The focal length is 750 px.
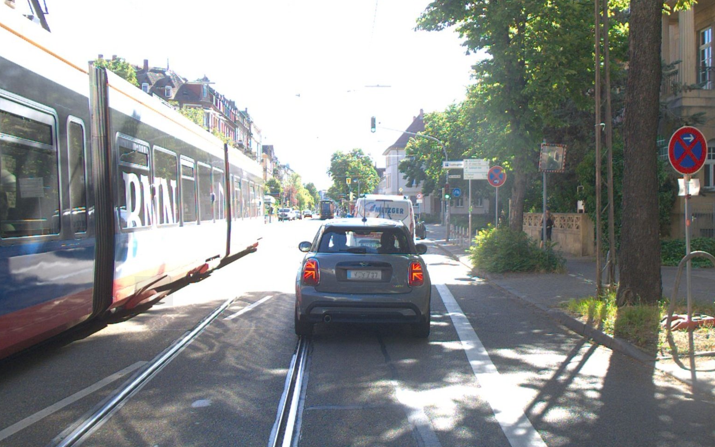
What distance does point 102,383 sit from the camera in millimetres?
6814

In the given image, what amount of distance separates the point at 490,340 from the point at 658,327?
227cm

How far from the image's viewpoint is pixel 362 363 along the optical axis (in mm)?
7799

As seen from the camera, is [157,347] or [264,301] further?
[264,301]

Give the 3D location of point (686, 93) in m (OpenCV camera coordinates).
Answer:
(11.95, -4.51, 26.88)

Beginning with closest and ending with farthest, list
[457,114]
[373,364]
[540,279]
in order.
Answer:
[373,364] → [540,279] → [457,114]

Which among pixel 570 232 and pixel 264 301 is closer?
pixel 264 301

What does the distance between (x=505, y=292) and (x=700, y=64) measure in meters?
19.4

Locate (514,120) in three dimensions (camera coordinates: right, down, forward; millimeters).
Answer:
(4304, -2685, 20383)

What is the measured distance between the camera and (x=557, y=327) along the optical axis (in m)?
10.8

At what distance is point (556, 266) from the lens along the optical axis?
19462mm

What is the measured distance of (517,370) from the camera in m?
7.58

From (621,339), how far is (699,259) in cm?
1328

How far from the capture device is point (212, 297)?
13555mm

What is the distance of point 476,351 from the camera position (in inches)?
334

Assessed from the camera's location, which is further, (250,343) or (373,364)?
(250,343)

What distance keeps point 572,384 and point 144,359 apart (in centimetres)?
440

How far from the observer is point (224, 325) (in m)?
10.3

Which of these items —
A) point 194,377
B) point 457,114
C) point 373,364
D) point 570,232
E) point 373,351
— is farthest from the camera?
point 457,114

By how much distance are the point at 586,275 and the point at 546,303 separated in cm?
537

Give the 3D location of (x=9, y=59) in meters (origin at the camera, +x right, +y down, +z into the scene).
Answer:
(-2.95, -1.33, 6.40)

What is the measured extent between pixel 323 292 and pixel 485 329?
2.63 metres

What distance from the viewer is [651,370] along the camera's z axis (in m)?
7.94
